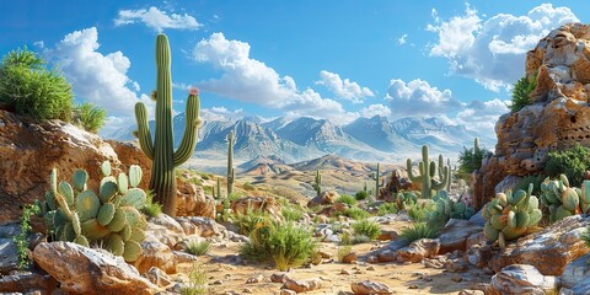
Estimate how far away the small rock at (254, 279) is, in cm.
659.0
